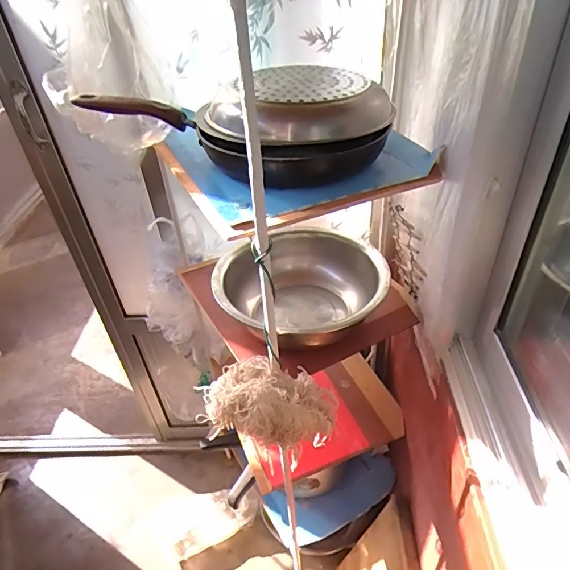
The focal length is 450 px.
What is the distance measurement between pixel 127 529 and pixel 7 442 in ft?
1.974

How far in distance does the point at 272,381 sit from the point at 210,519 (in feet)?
2.875

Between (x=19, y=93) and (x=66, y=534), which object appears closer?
(x=19, y=93)

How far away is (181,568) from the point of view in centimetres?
124.4

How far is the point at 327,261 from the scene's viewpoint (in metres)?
0.840

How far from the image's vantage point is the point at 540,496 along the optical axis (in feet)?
1.630

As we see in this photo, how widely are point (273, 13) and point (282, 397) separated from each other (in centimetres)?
61.3

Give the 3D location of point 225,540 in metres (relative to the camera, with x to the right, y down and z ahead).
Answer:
(-0.169, 0.726, 1.270)

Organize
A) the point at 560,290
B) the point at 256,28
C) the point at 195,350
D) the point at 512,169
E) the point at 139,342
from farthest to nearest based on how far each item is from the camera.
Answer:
the point at 139,342 > the point at 195,350 > the point at 256,28 > the point at 560,290 > the point at 512,169

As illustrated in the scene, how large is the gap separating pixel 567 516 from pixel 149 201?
0.903 meters

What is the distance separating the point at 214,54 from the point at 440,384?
69.4cm

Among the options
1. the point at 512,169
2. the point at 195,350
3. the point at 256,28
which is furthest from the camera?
the point at 195,350

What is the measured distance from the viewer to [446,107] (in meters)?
0.596

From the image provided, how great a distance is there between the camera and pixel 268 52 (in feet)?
2.494

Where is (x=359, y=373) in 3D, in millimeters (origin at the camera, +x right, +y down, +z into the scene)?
(175, 207, 1044)

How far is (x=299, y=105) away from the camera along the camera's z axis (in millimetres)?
587

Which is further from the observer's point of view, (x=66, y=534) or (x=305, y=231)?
(x=66, y=534)

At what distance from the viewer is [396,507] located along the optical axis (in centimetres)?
95.4

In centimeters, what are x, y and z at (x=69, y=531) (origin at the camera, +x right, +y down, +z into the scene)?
(-64.4, 73.6, 133.6)

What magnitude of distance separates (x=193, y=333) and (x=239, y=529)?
2.041ft

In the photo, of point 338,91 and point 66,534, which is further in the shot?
point 66,534

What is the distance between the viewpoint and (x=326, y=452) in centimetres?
90.3

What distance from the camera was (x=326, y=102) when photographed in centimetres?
58.8
